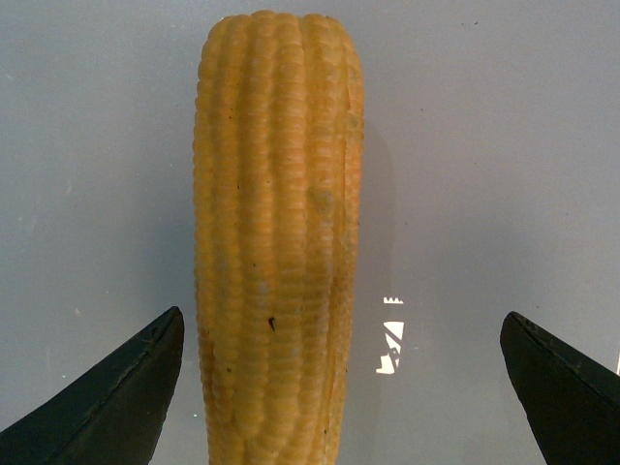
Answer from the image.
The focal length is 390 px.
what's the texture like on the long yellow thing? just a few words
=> bumpy rows of kernels
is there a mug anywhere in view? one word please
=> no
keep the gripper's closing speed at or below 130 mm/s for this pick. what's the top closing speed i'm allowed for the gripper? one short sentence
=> the gripper can close at up to 130 mm/s.
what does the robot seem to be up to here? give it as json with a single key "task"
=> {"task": "reaching to pick up the corn"}
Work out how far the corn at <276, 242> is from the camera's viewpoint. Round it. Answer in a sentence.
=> The corn at <276, 242> appears at a camera distance of 10 cm.
